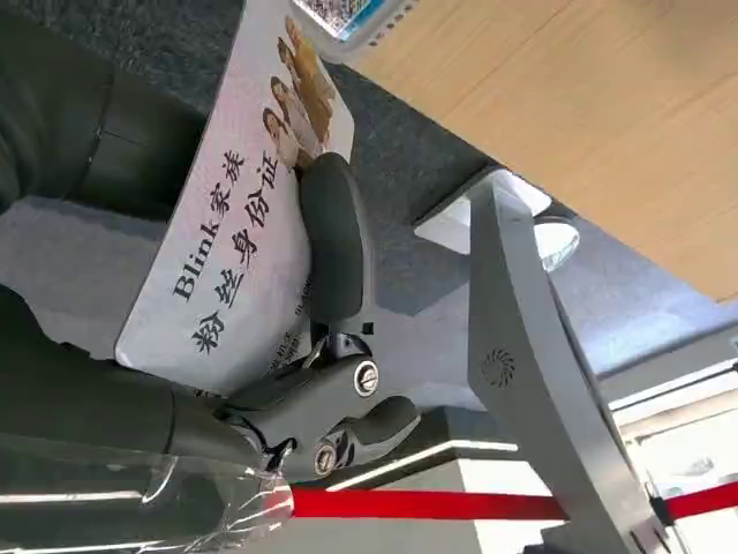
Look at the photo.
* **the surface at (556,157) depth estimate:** 0.3 metres
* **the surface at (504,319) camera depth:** 1.3 metres
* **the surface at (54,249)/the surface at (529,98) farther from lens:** The surface at (54,249)
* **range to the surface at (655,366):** 3.1 metres
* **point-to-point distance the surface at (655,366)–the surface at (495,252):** 2.3 metres
